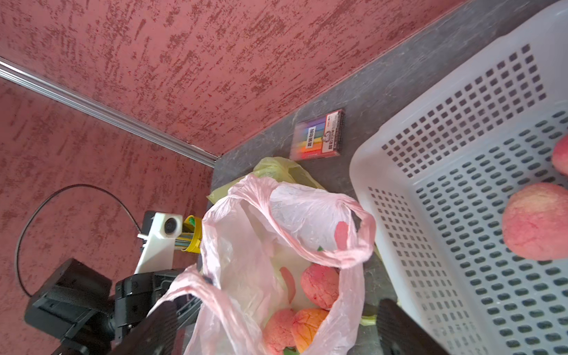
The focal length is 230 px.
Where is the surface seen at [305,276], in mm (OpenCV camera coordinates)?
(34, 150, 380)

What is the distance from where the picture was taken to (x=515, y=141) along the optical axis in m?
0.299

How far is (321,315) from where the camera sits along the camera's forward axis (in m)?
0.344

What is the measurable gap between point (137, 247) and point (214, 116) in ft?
1.465

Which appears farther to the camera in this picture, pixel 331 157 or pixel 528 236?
pixel 331 157

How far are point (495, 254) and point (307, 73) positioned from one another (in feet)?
1.531

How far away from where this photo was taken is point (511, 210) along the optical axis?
0.242 meters

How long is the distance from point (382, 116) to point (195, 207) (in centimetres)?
70.1

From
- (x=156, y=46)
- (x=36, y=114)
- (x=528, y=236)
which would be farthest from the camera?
(x=36, y=114)

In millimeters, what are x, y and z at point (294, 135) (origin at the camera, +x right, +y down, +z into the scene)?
(24, -97, 590)

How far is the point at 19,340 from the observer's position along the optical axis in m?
0.488

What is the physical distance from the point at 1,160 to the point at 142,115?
33.8cm

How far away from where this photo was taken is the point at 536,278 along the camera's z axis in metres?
0.255

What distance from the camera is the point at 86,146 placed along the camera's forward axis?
2.174 ft

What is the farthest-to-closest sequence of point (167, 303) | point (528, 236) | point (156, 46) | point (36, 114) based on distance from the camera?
point (36, 114) > point (156, 46) > point (528, 236) > point (167, 303)

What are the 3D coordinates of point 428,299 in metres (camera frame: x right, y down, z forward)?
(0.148, 0.117, 0.246)

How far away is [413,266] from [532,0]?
1.253 feet

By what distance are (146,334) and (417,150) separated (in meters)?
0.351

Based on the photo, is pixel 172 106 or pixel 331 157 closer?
pixel 331 157

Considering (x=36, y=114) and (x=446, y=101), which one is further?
(x=36, y=114)

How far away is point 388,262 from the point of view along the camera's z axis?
0.844 ft

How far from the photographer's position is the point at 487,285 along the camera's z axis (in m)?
0.276

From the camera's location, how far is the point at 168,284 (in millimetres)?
271
